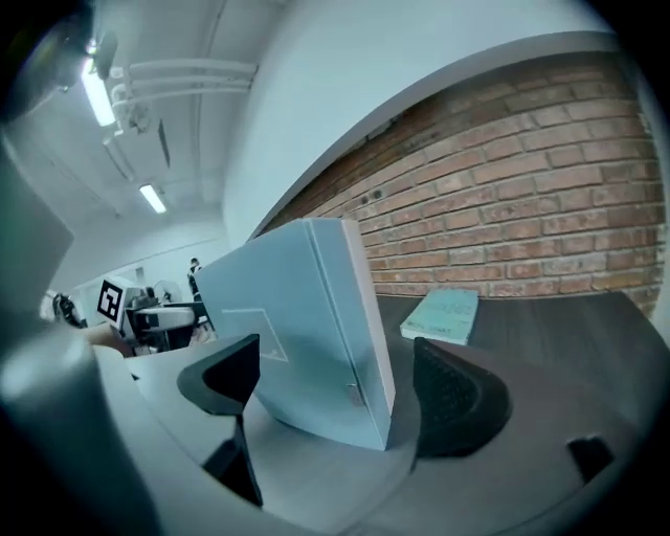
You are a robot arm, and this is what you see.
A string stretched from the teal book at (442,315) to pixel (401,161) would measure 539 millimeters.
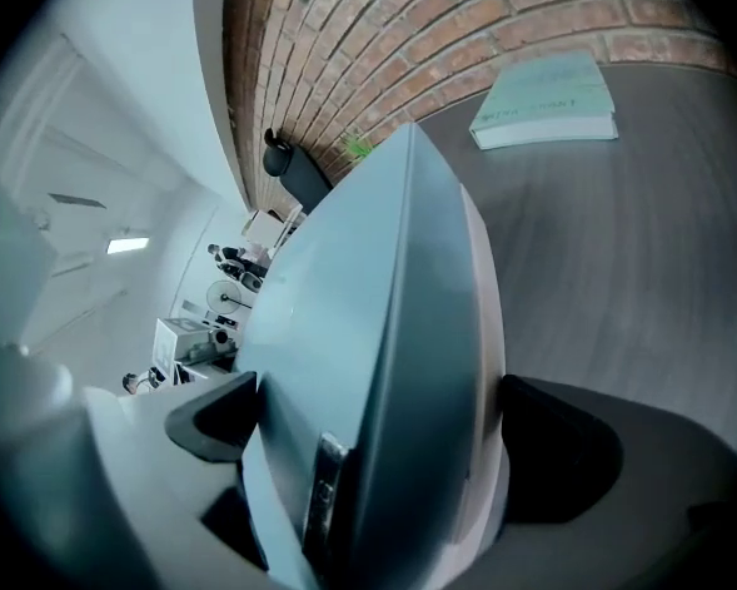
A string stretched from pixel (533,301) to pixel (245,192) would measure 3165 millimeters.
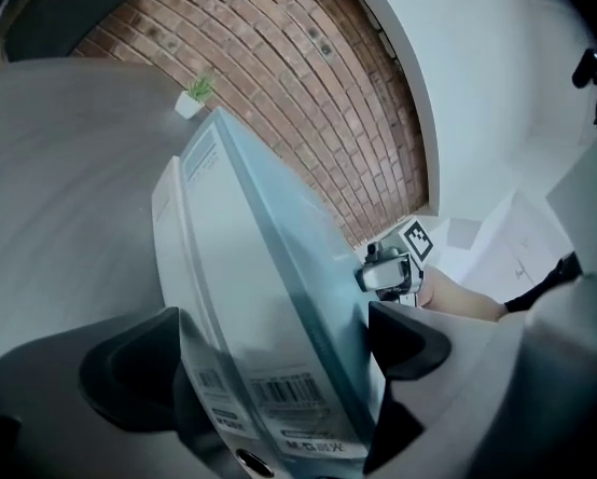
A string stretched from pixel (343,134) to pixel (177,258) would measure 719 millimeters.
